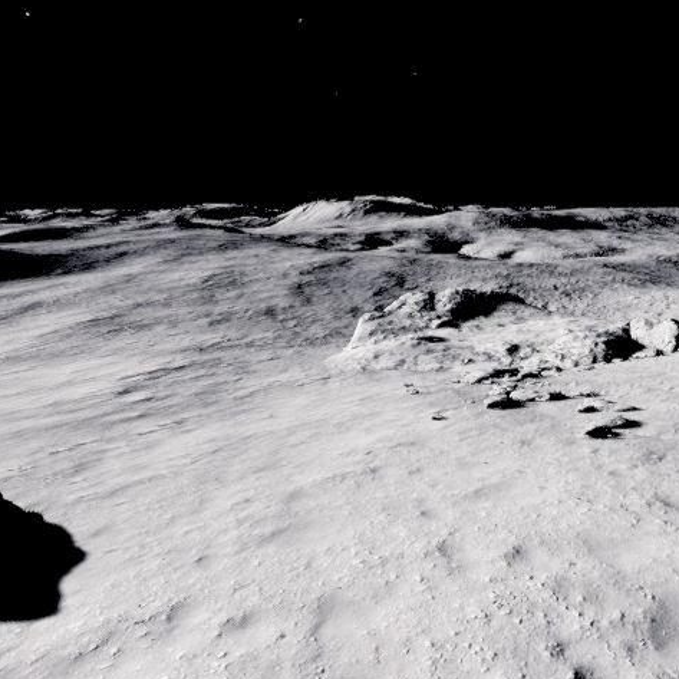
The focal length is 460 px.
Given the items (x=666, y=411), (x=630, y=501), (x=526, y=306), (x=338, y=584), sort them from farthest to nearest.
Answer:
(x=526, y=306) → (x=666, y=411) → (x=630, y=501) → (x=338, y=584)

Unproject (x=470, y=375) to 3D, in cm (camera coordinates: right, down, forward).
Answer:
(731, 199, 2583)

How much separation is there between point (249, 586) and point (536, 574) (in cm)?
420

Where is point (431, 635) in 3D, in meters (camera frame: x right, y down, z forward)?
(1.09, 3.50, 5.62)

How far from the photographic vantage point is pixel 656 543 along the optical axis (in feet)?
22.8

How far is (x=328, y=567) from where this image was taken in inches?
293

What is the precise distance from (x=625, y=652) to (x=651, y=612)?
85cm

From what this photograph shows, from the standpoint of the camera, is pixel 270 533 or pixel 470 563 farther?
pixel 270 533

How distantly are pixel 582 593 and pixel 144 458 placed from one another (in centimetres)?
1303

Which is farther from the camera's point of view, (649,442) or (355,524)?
(649,442)

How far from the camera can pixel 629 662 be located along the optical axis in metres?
4.88

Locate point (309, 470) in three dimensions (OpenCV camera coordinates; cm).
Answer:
(-79, 341, 1222)

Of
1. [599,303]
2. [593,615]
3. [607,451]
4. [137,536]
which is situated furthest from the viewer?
[599,303]

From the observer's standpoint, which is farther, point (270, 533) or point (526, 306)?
point (526, 306)

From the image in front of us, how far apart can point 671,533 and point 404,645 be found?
468cm

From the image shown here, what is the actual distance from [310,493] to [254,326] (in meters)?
45.8

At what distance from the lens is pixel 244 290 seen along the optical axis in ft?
255

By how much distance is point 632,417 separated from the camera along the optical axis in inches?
529

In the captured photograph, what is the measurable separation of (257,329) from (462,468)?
146ft

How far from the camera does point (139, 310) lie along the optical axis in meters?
66.9

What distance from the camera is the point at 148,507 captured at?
10.9 metres

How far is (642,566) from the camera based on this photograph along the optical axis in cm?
645

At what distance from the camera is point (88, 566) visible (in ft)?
27.8
